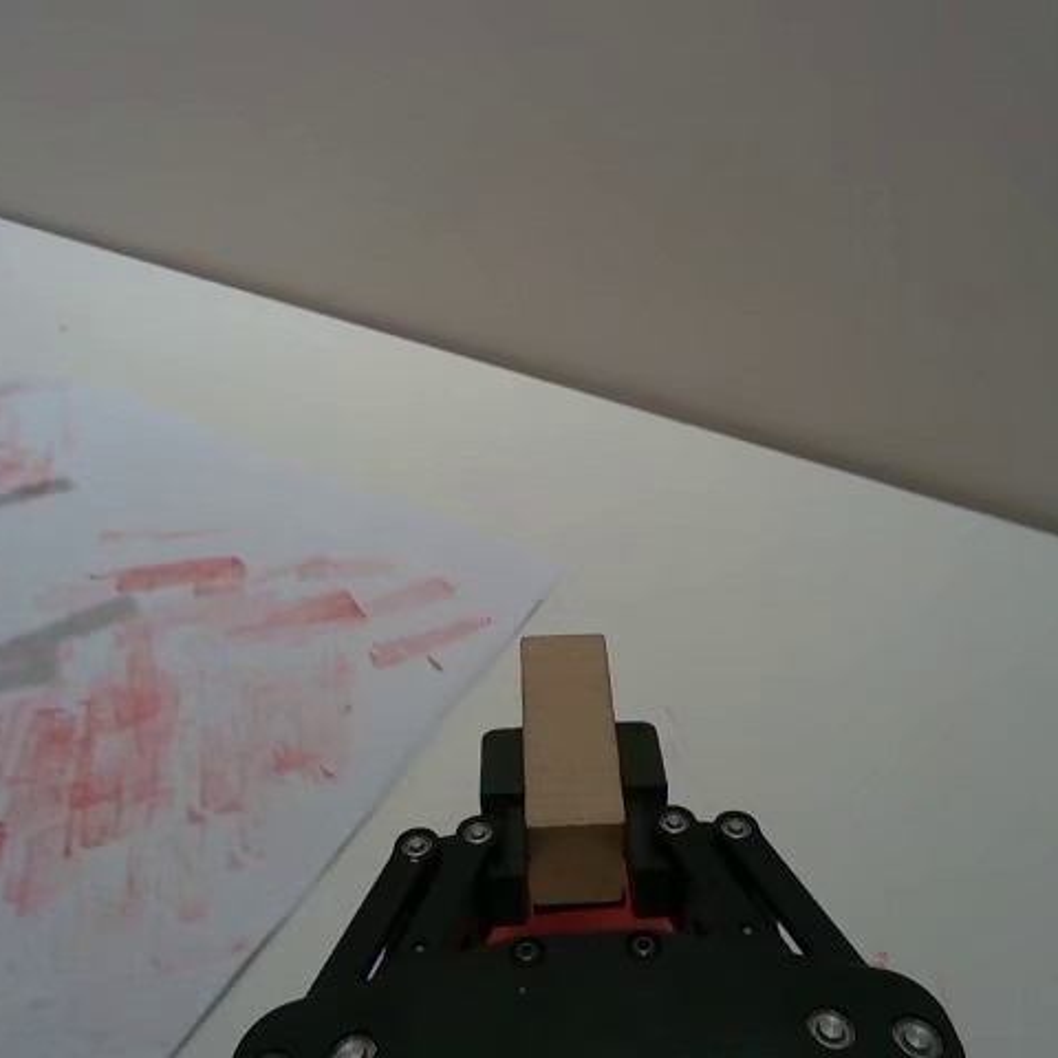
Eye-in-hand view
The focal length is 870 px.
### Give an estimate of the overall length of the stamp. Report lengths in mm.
approximately 49 millimeters

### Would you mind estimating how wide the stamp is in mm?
approximately 17 millimeters

